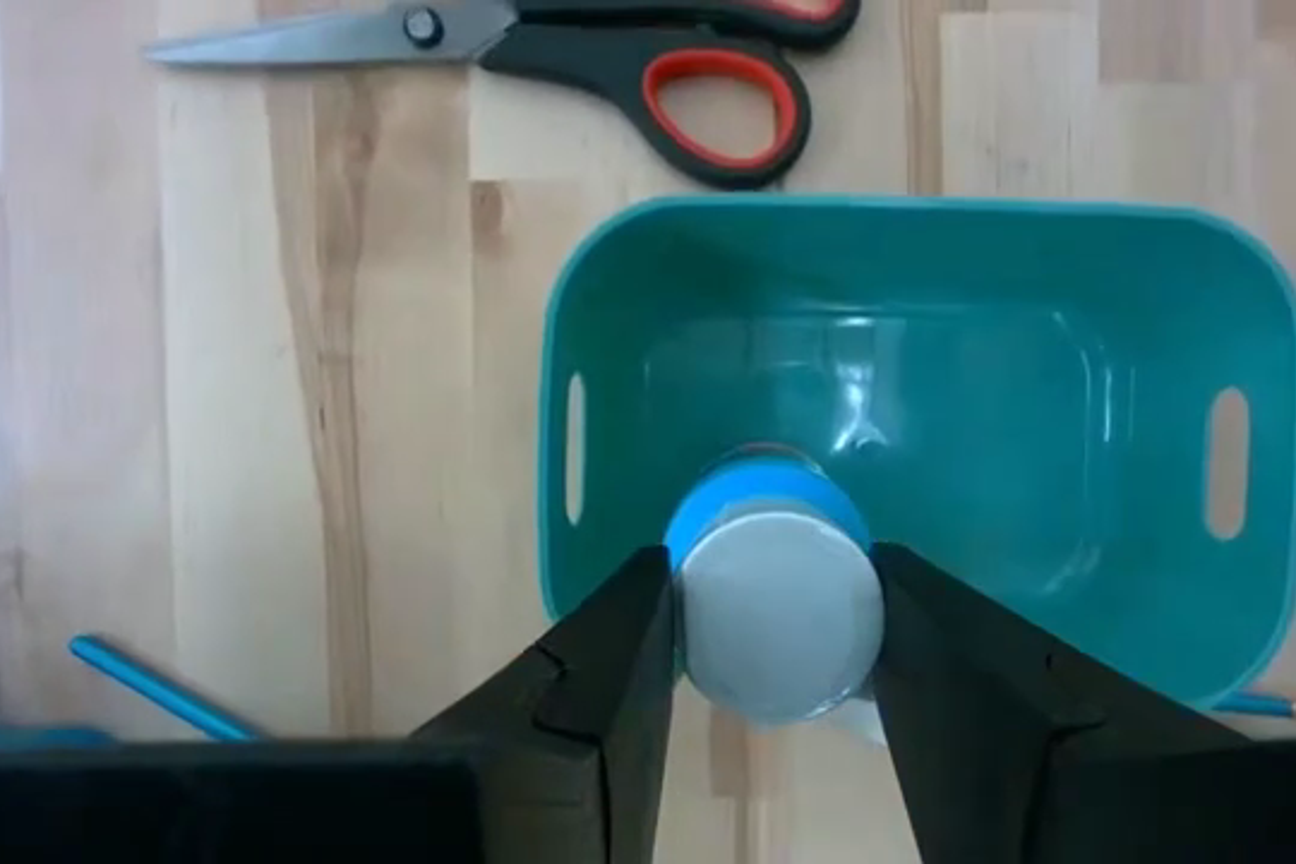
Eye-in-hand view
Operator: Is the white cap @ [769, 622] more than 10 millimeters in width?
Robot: Yep
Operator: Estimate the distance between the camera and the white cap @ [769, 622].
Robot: 95 millimeters
